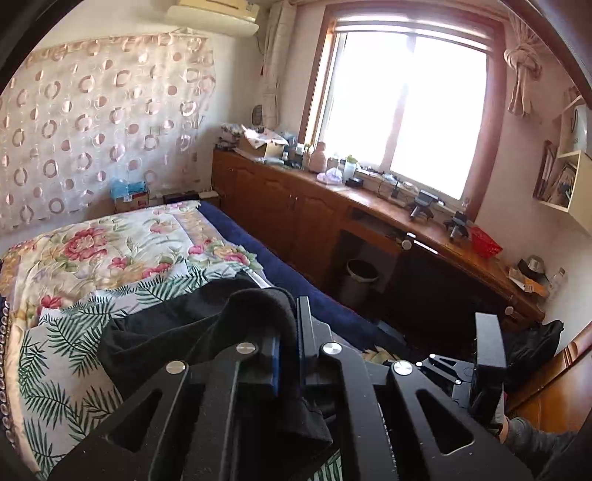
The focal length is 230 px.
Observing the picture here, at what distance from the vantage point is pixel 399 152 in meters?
1.418

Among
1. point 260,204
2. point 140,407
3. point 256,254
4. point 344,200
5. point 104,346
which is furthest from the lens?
point 260,204

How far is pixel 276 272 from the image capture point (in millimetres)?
936

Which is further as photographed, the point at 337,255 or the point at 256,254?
the point at 337,255

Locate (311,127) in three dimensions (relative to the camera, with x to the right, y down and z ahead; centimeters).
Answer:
(18.0, -102.6, 172.2)

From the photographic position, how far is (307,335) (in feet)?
0.284

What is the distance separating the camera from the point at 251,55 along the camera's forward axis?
160.5cm

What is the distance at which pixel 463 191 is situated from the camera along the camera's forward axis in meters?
1.131

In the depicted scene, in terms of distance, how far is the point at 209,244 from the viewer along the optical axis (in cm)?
99.8

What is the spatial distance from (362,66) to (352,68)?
87mm

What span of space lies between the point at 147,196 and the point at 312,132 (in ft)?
4.735

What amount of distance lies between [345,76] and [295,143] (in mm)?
746

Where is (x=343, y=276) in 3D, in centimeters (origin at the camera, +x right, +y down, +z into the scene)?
(36.4, 18.3, 154.1)

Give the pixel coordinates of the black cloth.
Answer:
(177, 326)

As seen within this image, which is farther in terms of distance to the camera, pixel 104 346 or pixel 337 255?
pixel 337 255

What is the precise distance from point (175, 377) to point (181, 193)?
211.3 cm

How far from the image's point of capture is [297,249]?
1.601m

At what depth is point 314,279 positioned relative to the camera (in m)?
1.567
